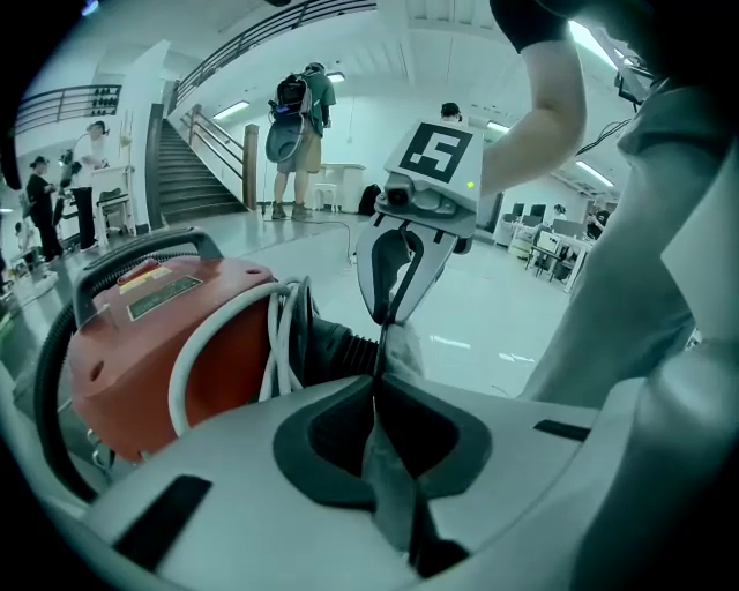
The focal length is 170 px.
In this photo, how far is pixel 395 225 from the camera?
0.183 m

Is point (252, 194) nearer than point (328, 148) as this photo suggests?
Yes

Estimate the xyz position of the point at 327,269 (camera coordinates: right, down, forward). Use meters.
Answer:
(-0.323, -0.181, 1.184)

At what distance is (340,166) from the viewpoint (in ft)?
7.745

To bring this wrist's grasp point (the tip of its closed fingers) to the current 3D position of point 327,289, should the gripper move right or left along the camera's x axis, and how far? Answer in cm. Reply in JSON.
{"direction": "left", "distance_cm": 29.8}

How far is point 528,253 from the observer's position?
347.4cm

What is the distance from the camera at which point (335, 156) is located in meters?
2.691

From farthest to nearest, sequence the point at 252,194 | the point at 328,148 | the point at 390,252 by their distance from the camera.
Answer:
the point at 328,148, the point at 252,194, the point at 390,252

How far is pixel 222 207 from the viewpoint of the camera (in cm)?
183.3

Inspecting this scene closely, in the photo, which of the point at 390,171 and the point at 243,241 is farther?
the point at 243,241

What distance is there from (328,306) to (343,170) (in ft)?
8.322

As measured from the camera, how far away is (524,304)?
49.68 inches

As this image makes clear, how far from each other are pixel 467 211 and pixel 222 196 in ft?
10.749

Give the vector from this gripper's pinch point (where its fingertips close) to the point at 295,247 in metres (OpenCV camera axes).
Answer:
(-0.417, -0.303, 0.735)

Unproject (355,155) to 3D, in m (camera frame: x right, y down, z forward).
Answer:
(-0.333, -2.506, 2.613)

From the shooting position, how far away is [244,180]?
1981 millimetres

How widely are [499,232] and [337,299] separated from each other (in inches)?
216.78

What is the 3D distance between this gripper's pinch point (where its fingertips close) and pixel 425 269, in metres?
0.107

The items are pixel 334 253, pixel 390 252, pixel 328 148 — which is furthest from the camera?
pixel 328 148

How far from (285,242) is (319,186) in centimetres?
225.9

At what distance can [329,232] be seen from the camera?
44.84 inches

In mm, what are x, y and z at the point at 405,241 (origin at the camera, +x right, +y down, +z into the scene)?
(39, -65, 202)

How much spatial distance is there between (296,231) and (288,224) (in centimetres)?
32.6

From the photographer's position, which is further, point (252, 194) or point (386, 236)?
point (252, 194)

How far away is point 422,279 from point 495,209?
6.108 meters

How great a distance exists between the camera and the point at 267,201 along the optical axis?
3.407 meters
